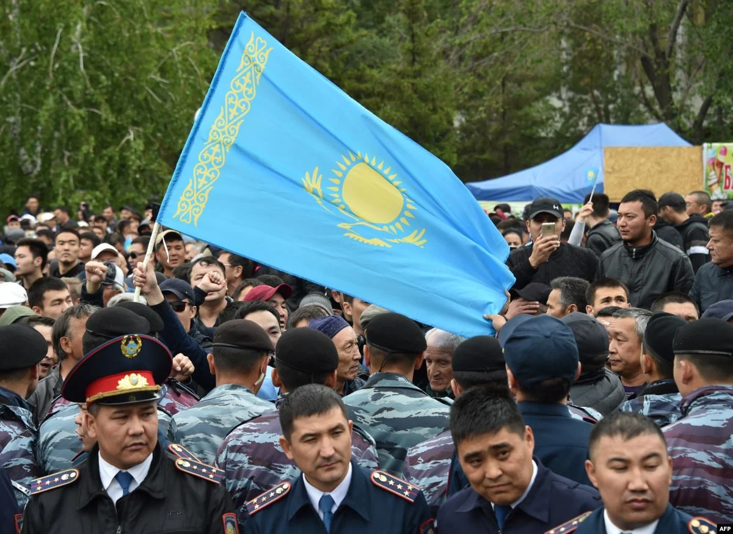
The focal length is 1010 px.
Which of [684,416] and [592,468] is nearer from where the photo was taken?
[592,468]

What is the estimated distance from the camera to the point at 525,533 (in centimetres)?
359

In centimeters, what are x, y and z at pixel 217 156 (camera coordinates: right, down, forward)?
(-84, -62, 567)

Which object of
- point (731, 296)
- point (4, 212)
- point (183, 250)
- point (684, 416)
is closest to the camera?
point (684, 416)

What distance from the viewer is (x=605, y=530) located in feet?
10.9

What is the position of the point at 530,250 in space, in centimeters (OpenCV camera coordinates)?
(139, -14, 858)

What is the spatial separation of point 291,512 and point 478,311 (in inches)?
82.2

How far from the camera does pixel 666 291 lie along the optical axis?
8648 mm

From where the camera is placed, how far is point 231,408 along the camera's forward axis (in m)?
4.97

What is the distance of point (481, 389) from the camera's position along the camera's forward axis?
3.88 meters

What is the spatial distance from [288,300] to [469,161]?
3054 centimetres

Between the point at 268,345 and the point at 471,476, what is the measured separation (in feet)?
6.25

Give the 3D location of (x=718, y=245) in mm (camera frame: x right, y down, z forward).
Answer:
(2856, -171, 8203)

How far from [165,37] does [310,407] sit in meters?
24.7

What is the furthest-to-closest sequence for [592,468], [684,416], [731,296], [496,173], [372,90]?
[496,173]
[372,90]
[731,296]
[684,416]
[592,468]

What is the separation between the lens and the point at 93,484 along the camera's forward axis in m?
3.81

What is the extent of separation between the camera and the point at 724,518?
3.92 metres

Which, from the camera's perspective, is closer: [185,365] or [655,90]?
[185,365]

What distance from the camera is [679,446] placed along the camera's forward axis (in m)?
4.00

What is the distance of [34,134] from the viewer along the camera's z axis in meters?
25.0

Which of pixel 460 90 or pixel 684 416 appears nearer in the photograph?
pixel 684 416

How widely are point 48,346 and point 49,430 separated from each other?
6.97 ft

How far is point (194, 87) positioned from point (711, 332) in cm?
2391
